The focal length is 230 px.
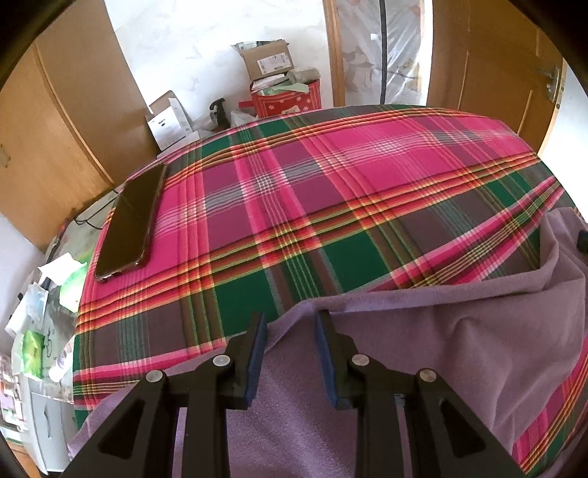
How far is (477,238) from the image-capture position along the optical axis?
0.457ft

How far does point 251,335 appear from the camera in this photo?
0.308ft

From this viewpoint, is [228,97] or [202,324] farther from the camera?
[228,97]

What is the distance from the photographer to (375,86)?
1.130m

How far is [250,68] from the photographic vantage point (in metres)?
0.689

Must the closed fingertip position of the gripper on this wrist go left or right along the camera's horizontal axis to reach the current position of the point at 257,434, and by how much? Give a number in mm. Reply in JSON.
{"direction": "left", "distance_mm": 19}

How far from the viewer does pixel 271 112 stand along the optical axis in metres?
0.776

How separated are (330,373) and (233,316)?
0.082 metres

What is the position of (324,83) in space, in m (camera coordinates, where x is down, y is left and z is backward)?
(-0.884, -0.165, -0.882)

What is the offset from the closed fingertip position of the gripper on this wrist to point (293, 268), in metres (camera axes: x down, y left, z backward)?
(-0.028, -0.001, -0.019)

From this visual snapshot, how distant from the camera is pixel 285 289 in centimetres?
14.3

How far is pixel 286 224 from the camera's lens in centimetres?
16.9

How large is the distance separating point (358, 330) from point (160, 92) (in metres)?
1.283

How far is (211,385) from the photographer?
0.062 meters

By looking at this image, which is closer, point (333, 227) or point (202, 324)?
point (202, 324)

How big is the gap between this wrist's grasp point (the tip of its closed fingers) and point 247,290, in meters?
0.035

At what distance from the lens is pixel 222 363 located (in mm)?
74

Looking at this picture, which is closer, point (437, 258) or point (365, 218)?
point (437, 258)

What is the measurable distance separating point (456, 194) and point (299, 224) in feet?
0.506

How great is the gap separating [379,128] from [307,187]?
144mm

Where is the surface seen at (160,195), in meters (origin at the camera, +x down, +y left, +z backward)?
(-0.070, 0.146, -0.215)

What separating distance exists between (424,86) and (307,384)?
1.950 m

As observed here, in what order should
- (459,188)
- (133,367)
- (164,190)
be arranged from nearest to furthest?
(133,367)
(459,188)
(164,190)

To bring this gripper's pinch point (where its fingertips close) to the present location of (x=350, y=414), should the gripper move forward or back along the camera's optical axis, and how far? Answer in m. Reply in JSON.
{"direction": "back", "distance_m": 0.035}

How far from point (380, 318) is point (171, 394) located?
0.366ft

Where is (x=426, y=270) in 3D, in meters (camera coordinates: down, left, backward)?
(0.009, -0.092, -0.134)

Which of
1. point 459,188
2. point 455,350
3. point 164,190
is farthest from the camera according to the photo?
point 164,190
